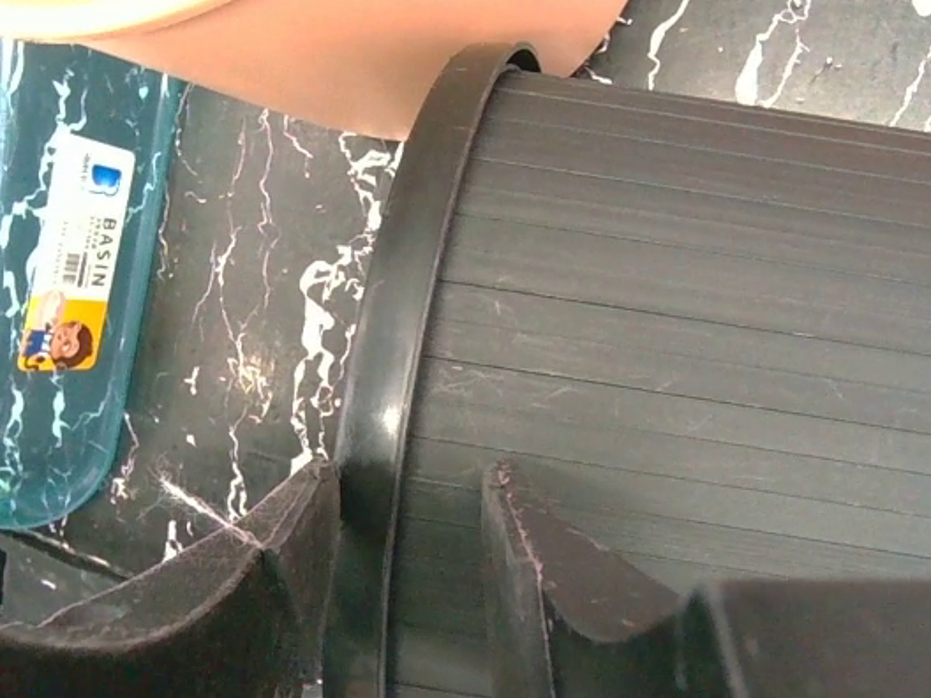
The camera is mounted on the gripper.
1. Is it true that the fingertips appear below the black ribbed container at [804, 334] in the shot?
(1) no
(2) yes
2
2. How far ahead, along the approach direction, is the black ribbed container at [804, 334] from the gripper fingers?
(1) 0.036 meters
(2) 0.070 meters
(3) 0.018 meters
3
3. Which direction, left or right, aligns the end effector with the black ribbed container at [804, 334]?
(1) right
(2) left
1
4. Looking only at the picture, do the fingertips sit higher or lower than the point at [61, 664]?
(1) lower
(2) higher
2
